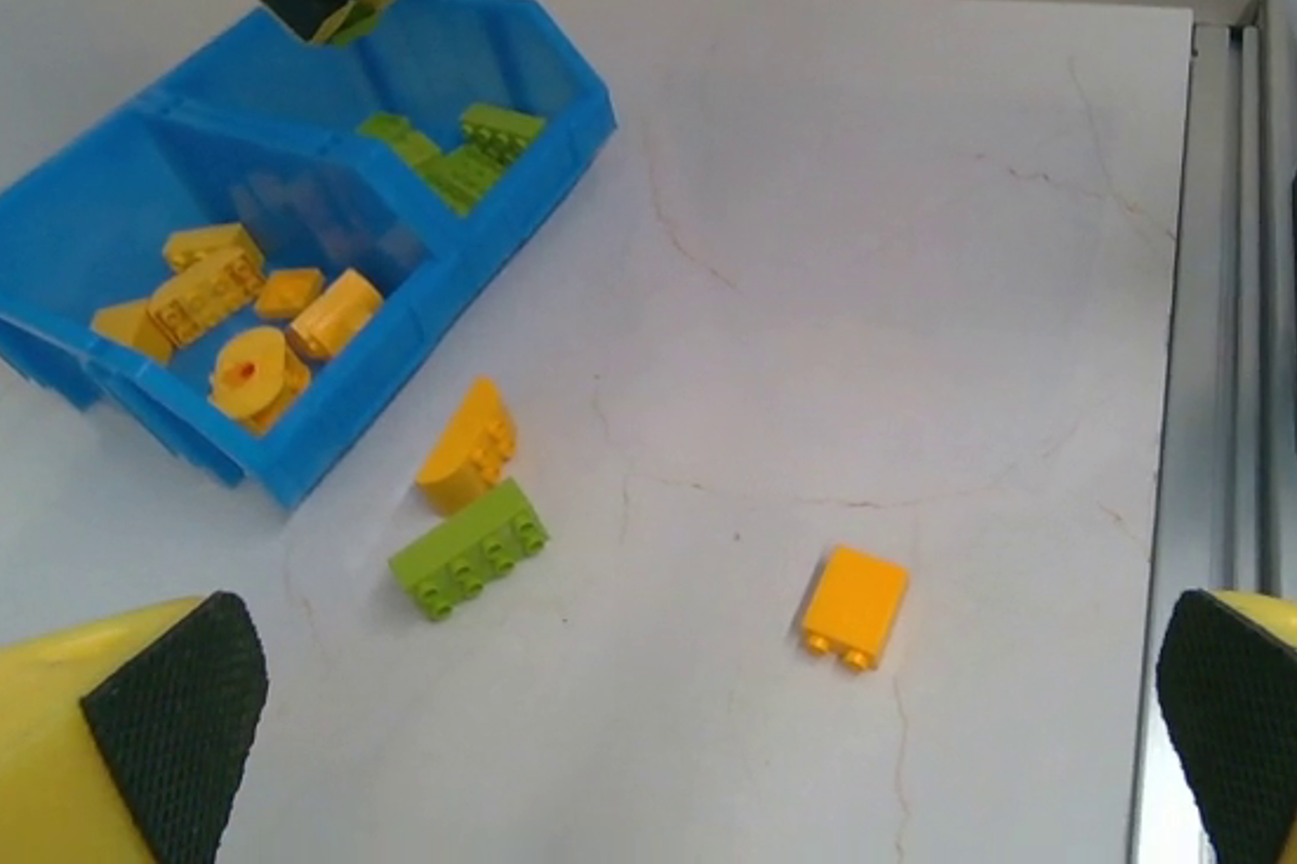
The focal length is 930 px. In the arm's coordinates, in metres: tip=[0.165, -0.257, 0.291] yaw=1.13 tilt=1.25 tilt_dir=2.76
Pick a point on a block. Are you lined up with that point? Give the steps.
Block: pixel (855, 606)
Where the gripper would land if lowered straight down: below the image
Gap right in the image ~ 0.014 m
Gap up in the image ~ 0.134 m
Image right, in the arm's axes = (cos(yaw), sin(yaw)) = (cos(1.13), sin(1.13)) = (0.427, 0.904)
Image up, in the arm's axes = (-sin(yaw), cos(yaw)) = (-0.904, 0.427)
Move = gap right * image right + gap up * image up = 0.014 * (0.427, 0.904) + 0.134 * (-0.904, 0.427) = (-0.115, 0.070) m
New position = tip + move = (0.165, -0.257) + (-0.115, 0.070) = (0.050, -0.187) m
Length of the move = sqrt((-0.115)**2 + 0.070**2) = 0.135 m
Lined up (within 0.02 m)? 0.135 >= 0.02, so no
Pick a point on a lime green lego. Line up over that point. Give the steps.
Lime green lego: pixel (479, 545)
Where the gripper would land if lowered straight down: below the image
Gap right in the image ~ -0.142 m
Gap up in the image ~ 0.169 m
Image right, in the arm's axes = (cos(yaw), sin(yaw)) = (cos(1.13), sin(1.13)) = (0.427, 0.904)
Image up, in the arm's axes = (-sin(yaw), cos(yaw)) = (-0.904, 0.427)
Move = gap right * image right + gap up * image up = -0.142 * (0.427, 0.904) + 0.169 * (-0.904, 0.427) = (-0.213, -0.056) m
New position = tip + move = (0.165, -0.257) + (-0.213, -0.056) = (-0.048, -0.313) m
Length of the move = sqrt((-0.213)**2 + (-0.056)**2) = 0.220 m
Lined up to begin with (within 0.02 m)? 0.220 >= 0.02, so no
